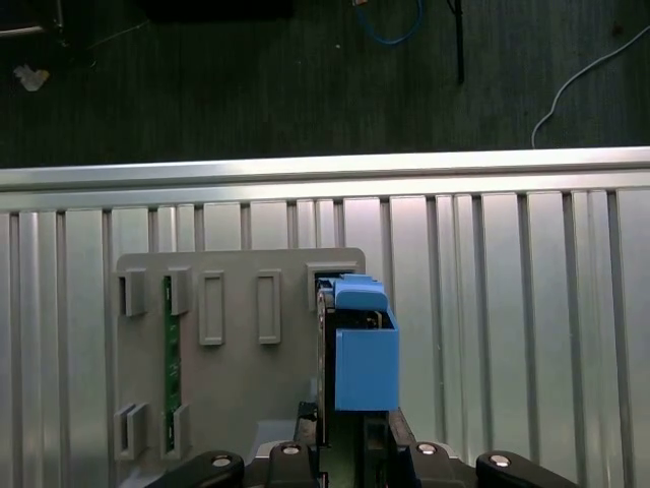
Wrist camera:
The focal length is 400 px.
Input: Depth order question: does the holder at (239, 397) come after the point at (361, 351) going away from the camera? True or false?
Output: true
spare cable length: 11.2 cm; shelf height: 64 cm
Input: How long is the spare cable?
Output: The spare cable is 11.2 cm long.
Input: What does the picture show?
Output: A robot gripper holds a blue part above a grey plate with slotted holders, on a ridged metal table.
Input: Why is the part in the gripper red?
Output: The part in the gripper isn't red, it's blue.
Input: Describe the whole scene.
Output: A black gripper reaches in from the bottom edge, holding a blue part over a grey plate fitted with slotted holders, one pair of which holds a thin green board. The plate lies on a silvery metal surface with long grooves. Beyond the table's edge is a dark floor with a few cables on it.
